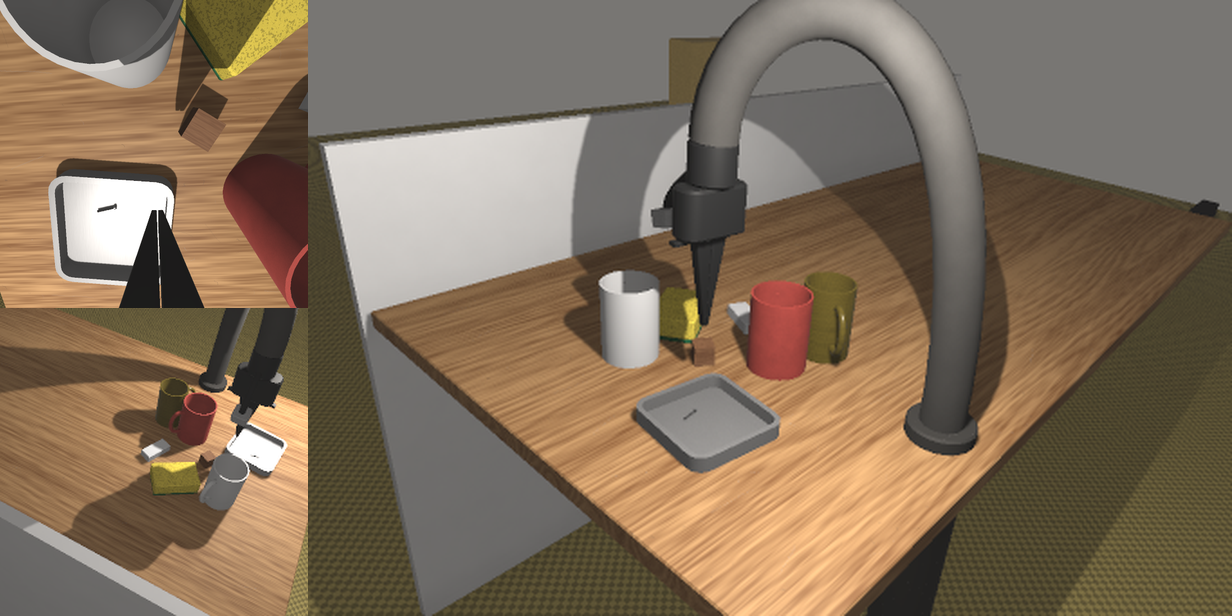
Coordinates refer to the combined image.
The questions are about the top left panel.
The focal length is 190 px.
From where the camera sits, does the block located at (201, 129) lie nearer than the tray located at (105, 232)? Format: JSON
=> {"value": true}
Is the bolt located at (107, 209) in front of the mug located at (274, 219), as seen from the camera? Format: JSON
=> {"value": false}
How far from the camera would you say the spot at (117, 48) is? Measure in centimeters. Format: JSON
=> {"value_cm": 17.7}
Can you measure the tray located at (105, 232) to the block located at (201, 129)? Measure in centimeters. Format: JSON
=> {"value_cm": 17.0}
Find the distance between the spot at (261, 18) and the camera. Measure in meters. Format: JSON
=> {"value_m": 0.140}
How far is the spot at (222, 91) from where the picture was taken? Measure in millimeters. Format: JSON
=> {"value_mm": 189}
